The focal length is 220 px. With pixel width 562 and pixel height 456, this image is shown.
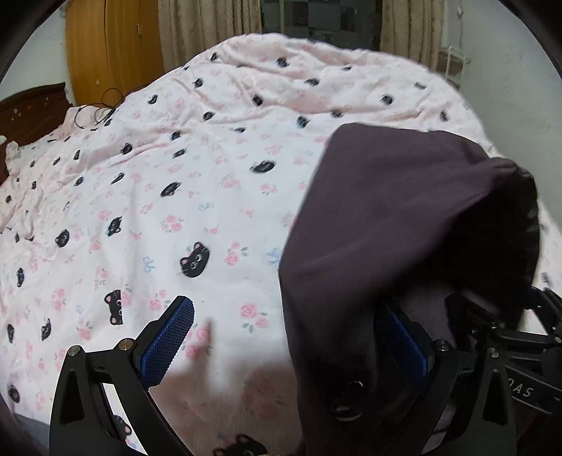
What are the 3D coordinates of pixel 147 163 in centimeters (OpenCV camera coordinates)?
(-24.0, -13.2, 31.6)

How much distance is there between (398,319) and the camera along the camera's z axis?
8.2cm

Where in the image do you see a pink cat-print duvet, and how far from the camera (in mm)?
(176, 175), 269 mm

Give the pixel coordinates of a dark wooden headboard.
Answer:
[32, 112]

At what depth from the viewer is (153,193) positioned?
0.246m

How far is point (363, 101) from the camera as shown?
14.86 inches

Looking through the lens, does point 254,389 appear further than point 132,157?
No

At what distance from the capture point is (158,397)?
9.7 cm

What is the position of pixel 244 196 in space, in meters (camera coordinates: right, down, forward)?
(-0.039, -0.044, 0.225)

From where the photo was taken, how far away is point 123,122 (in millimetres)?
354

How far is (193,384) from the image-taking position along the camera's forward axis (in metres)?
0.108

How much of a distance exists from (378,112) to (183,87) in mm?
459

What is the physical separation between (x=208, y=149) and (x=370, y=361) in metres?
0.344

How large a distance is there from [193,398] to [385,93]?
587 millimetres

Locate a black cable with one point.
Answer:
(108,114)

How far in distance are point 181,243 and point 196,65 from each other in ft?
1.848

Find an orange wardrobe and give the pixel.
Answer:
[112, 53]

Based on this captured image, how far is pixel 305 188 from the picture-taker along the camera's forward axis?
226mm

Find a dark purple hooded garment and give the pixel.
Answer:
(386, 210)

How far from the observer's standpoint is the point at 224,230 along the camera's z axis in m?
0.193

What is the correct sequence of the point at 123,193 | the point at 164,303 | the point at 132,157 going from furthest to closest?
the point at 132,157, the point at 123,193, the point at 164,303

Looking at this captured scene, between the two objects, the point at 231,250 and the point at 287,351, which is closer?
the point at 287,351
